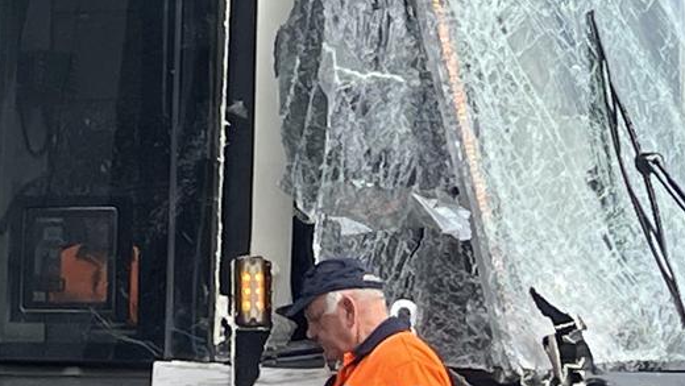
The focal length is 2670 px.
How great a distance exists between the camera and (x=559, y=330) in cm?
709

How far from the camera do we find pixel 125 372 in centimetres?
725

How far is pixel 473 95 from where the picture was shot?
7.22m

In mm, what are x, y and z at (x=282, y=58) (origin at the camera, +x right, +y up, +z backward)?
(-163, 365, -7257)

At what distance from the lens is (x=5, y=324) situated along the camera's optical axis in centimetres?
735

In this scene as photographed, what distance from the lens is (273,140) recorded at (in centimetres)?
725

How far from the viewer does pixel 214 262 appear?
7.22 metres

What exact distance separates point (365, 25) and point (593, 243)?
2.85 ft

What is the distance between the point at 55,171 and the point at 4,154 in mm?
153

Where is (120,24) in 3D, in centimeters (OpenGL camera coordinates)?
(-61, 47, -739)

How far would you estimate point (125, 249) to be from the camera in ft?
24.0

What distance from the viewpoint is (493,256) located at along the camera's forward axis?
7.09 metres

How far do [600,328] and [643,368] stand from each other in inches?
6.5

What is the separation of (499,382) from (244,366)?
688 millimetres

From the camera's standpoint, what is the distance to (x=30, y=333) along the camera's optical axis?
24.0ft

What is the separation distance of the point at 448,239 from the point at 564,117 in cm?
55

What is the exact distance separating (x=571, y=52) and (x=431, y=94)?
516 millimetres

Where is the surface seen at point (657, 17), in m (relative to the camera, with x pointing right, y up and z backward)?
(0.93, 0.51, -7.82)
